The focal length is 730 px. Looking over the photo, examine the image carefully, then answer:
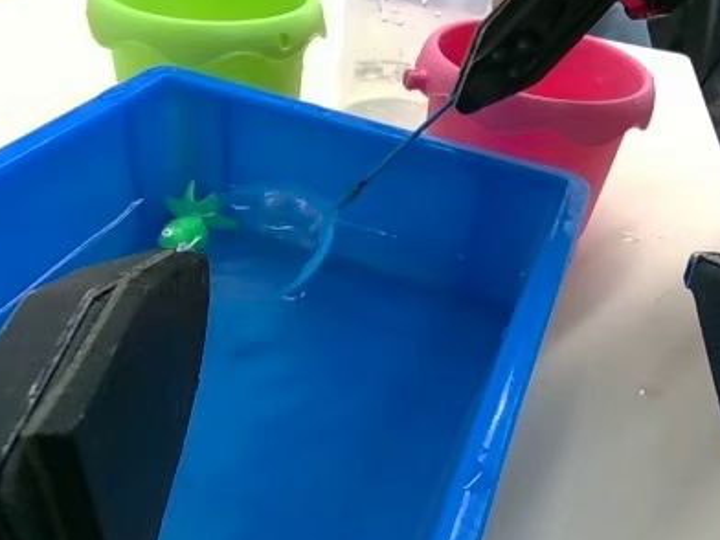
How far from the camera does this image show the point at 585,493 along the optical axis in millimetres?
250

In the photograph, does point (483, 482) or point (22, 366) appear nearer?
point (22, 366)

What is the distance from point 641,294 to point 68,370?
338 millimetres

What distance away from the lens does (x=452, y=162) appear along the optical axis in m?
0.302

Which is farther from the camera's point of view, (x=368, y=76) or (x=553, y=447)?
(x=368, y=76)

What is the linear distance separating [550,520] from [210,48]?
0.875 ft

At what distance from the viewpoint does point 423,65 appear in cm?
32.5

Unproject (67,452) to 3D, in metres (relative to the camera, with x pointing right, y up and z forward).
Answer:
(-0.023, -0.015, 0.059)

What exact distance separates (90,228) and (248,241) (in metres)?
0.072

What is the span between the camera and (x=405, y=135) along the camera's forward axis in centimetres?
30.5

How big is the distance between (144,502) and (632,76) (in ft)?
1.242

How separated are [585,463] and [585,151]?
0.480ft

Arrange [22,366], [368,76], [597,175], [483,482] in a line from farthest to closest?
1. [368,76]
2. [597,175]
3. [483,482]
4. [22,366]

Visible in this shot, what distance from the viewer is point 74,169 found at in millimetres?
284

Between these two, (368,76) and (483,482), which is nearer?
(483,482)

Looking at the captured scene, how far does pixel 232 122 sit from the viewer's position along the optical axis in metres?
0.339

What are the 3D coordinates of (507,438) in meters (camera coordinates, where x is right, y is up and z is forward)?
(0.037, -0.041, 0.175)

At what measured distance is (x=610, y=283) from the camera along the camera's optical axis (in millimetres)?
362

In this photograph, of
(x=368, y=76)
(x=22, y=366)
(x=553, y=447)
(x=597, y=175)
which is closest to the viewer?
(x=22, y=366)

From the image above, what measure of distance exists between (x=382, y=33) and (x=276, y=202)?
14.7 cm

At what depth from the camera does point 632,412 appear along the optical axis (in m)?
0.286

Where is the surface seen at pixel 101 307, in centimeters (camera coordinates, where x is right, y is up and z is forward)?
(-2.5, -0.4, 7.1)

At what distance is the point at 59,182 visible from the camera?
27.8cm
